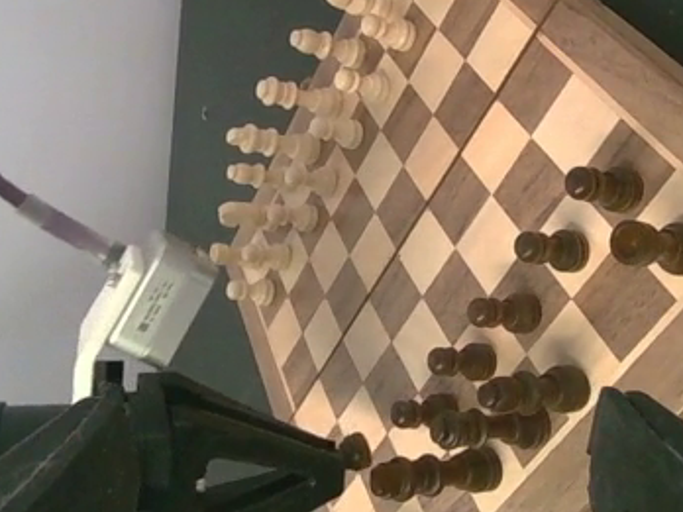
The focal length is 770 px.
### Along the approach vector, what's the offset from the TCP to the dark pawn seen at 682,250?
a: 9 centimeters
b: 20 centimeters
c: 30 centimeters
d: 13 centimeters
d

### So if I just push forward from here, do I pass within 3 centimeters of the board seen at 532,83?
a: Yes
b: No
b

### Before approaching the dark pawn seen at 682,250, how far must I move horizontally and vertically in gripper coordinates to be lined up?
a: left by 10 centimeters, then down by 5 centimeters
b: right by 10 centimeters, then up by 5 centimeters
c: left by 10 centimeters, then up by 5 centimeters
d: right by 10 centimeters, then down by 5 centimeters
d

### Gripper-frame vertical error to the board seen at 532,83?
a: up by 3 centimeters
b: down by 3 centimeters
b

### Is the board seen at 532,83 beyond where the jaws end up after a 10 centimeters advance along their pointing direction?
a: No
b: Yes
b

